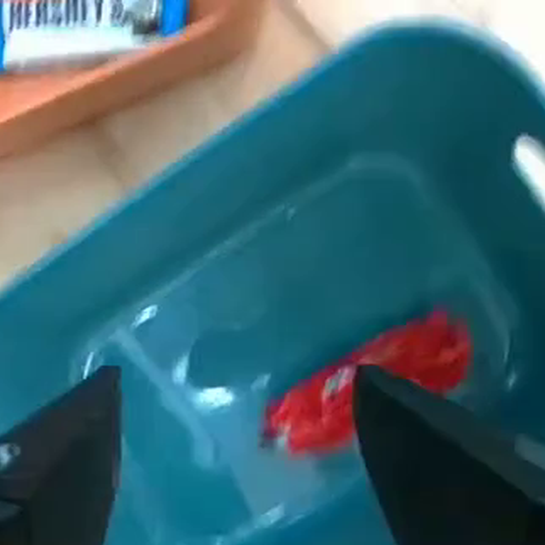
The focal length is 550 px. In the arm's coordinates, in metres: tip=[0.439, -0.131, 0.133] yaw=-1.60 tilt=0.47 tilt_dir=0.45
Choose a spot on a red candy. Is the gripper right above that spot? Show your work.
Red candy: at (423, 349)
Spot straight below the gripper: (293, 364)
Offset right in the image ≈ 0.050 m
Offset up in the image ≈ 0.006 m
Image right, in the arm's axes = (cos(yaw), sin(yaw)) = (cos(-1.60), sin(-1.60)) = (-0.029, -1.000)
Image up, in the arm's axes = (-sin(yaw), cos(yaw)) = (1.000, -0.029)
Move = offset right × image right + offset up × image up = 0.050 × (-0.029, -1.000) + 0.006 × (1.000, -0.029) = (0.005, -0.050) m
Target = tip + move = (0.439, -0.131) + (0.005, -0.050) = (0.444, -0.181) m
Length of the move = √(0.005² + (-0.050)²) = 0.050 m
Lined up (within 0.02 m)? 0.050 ≥ 0.02, so no
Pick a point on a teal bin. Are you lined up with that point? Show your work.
Teal bin: at (347, 217)
Spot straight below the gripper: (293, 364)
Offset right in the image ≈ 0.022 m
Offset up in the image ≈ 0.060 m
Image right, in the arm's axes = (cos(yaw), sin(yaw)) = (cos(-1.60), sin(-1.60)) = (-0.029, -1.000)
Image up, in the arm's axes = (-sin(yaw), cos(yaw)) = (1.000, -0.029)
Move = offset right × image right + offset up × image up = 0.022 × (-0.029, -1.000) + 0.060 × (1.000, -0.029) = (0.059, -0.024) m
Target = tip + move = (0.439, -0.131) + (0.059, -0.024) = (0.498, -0.155) m
Length of the move = √(0.059² + (-0.024)²) = 0.064 m
Lined up (within 0.02 m)? 0.064 ≥ 0.02, so no
